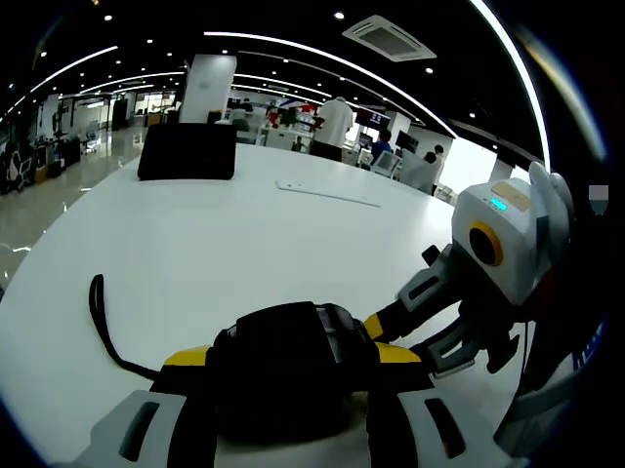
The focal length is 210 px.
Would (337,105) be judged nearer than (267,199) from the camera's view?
No

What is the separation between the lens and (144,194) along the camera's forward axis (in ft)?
0.928

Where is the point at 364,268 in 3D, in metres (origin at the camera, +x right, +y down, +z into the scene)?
(0.087, 0.029, 0.277)

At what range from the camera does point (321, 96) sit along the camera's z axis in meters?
5.405

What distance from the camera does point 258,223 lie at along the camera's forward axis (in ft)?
0.981

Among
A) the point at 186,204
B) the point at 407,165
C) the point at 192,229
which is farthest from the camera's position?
the point at 407,165

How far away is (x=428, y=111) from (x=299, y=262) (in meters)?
6.410

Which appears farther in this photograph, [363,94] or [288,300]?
[363,94]

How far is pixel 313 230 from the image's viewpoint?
12.84 inches

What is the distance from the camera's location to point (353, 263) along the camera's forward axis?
0.280 metres

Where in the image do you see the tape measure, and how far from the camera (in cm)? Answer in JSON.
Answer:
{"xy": [292, 365], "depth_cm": 7.1}

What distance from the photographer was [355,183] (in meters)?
0.692

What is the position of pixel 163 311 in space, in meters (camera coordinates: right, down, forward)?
(-0.119, 0.055, 0.144)

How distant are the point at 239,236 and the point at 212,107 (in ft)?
17.452

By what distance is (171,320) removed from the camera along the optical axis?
141mm

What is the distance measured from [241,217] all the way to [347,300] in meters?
0.192

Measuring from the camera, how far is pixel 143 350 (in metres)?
0.109

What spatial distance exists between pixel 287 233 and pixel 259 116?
3104mm
